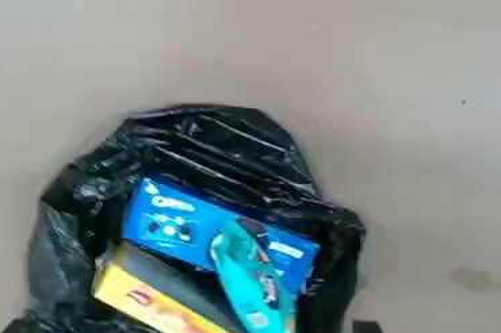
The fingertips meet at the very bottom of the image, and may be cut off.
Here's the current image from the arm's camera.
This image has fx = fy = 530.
Is the blue packet found on the right side of the jaws from the camera's view? Return a boolean.
=> False
How big is the sideways gap from the hand to the bag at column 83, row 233, and which way?
=> I'd say 132 millimetres to the left.
if the hand moves 100 millimetres straight ahead, does it still fall short of the bag
Return a boolean.
=> True
